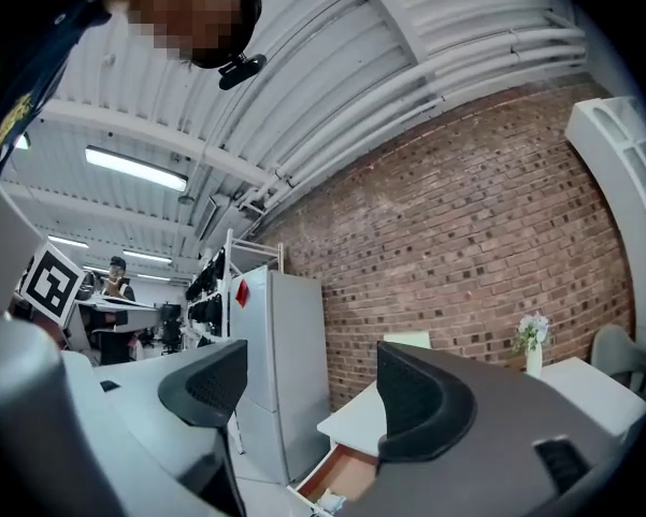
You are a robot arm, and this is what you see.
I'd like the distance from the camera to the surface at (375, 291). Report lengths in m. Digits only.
1.08

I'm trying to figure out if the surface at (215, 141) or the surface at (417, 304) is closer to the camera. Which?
surface at (417, 304)

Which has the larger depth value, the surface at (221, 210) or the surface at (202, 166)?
surface at (221, 210)

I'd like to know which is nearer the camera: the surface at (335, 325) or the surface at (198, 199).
surface at (335, 325)

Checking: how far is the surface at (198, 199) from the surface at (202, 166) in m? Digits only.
0.67

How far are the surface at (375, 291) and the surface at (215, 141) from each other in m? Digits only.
2.05

